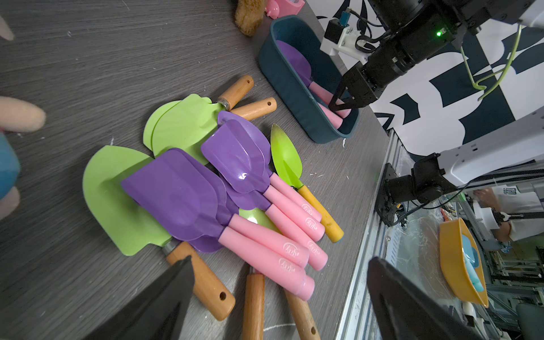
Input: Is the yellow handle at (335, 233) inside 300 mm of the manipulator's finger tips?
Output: yes
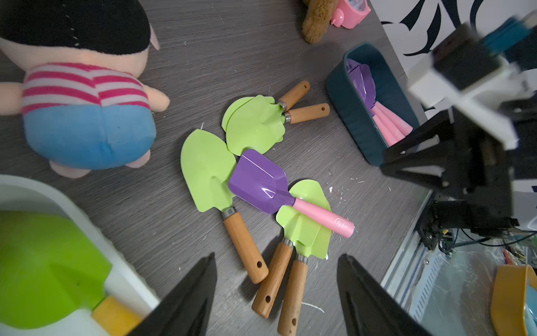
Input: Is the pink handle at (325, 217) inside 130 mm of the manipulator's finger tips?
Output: no
